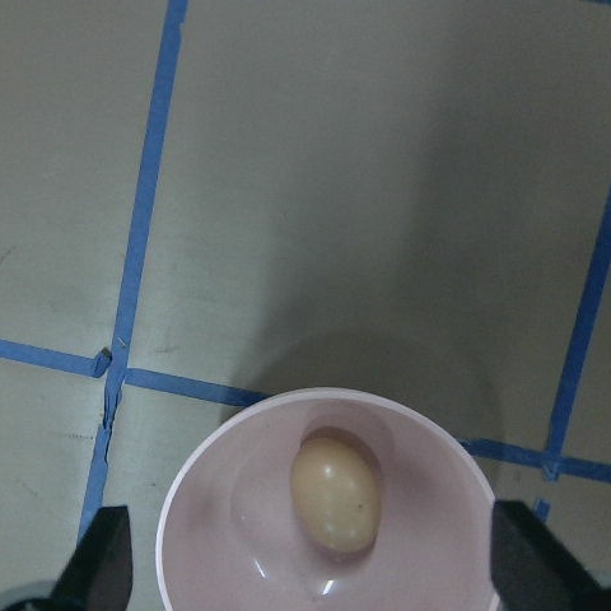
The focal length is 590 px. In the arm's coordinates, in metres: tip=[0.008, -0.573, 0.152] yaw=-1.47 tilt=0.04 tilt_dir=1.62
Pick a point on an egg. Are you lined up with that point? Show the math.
Egg: at (334, 494)
Spot straight below the gripper: (295, 383)
Offset right in the picture ≈ 0.017 m
Offset up in the picture ≈ -0.046 m
Picture right, in the arm's axes = (cos(yaw), sin(yaw)) = (cos(-1.47), sin(-1.47)) = (0.101, -0.995)
Picture up, in the arm's axes = (-sin(yaw), cos(yaw)) = (0.995, 0.101)
Move = offset right × picture right + offset up × picture up = 0.017 × (0.101, -0.995) + (-0.046) × (0.995, 0.101) = (-0.044, -0.022) m
Target = tip + move = (0.008, -0.573) + (-0.044, -0.022) = (-0.036, -0.595) m
Distance to move = √((-0.044)² + (-0.022)²) = 0.049 m
Lined up (within 0.02 m)? 0.049 ≥ 0.02, so no
